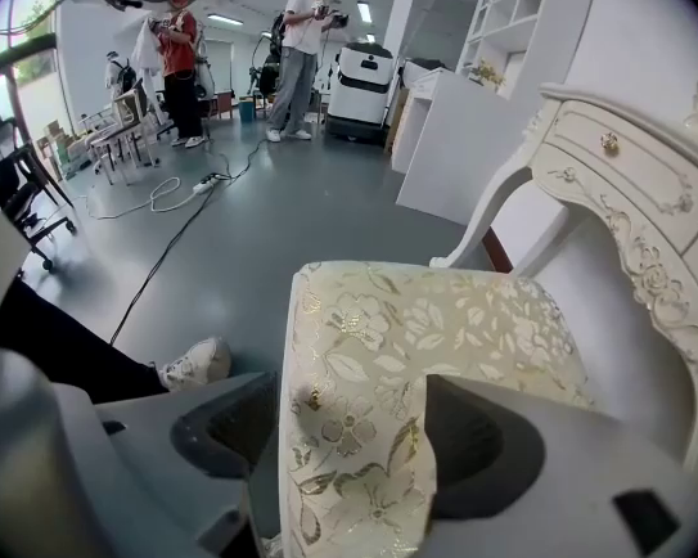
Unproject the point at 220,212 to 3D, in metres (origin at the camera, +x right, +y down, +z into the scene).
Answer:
(-0.648, -0.337, 0.844)

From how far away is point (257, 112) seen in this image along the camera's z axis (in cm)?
238.8

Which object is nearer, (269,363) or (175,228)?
(269,363)

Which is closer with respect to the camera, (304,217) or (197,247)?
(197,247)

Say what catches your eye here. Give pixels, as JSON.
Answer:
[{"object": "stool", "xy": [444, 332]}, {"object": "dressing table", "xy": [626, 203]}]

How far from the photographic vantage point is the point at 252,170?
1175 mm

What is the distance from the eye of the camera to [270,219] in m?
0.86

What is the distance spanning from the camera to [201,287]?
1.921 feet

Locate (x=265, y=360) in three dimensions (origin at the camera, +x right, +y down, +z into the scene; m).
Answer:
(-0.234, 0.230, 0.493)

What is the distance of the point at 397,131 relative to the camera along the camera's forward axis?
1605mm

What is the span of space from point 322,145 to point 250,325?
1.86 metres

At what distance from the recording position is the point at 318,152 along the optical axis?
154.9 centimetres

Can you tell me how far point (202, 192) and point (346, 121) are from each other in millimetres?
1741

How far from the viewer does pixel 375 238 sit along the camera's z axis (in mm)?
898

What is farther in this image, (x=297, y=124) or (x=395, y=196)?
(x=297, y=124)

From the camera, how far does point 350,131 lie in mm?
1890

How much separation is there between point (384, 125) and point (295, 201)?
1780mm

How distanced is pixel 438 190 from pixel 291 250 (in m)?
0.90
